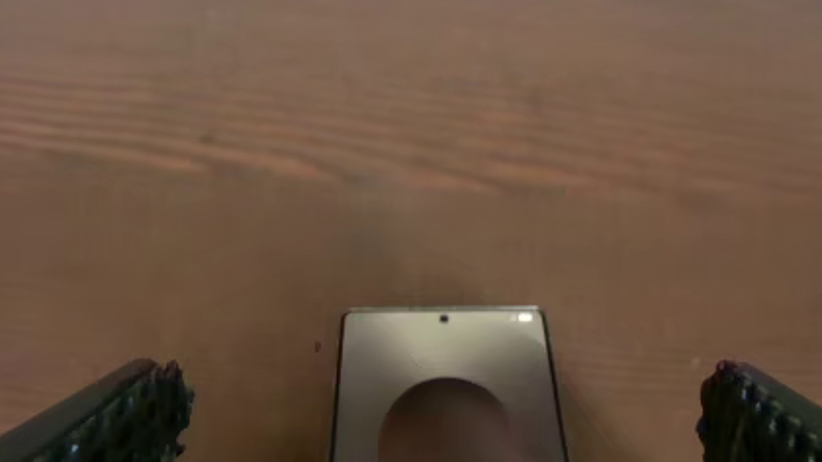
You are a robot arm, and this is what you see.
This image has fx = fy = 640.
wrist frame vert delta from the gripper's centerline to the phone: down 9.8 cm
TCP advance needed to reach the phone: 7.2 cm
side shift to align with the phone: right 0.1 cm
